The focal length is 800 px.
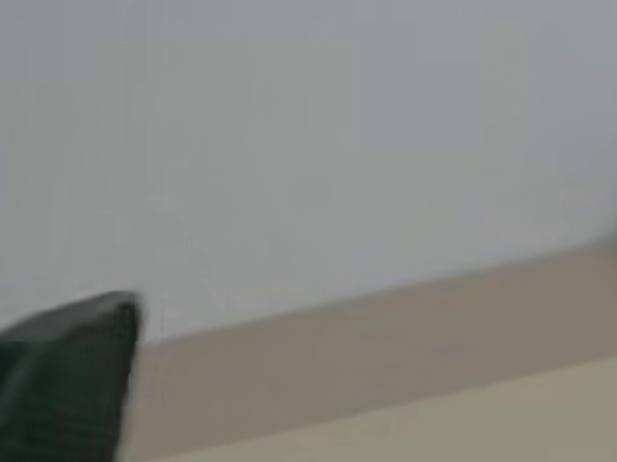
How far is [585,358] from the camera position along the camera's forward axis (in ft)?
1.431

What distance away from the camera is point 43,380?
73 millimetres

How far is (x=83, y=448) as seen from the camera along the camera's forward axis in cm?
8.3

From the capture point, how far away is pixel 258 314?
60.9 cm

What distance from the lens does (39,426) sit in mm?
72

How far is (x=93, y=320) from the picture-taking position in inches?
3.44

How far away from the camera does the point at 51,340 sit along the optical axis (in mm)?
77
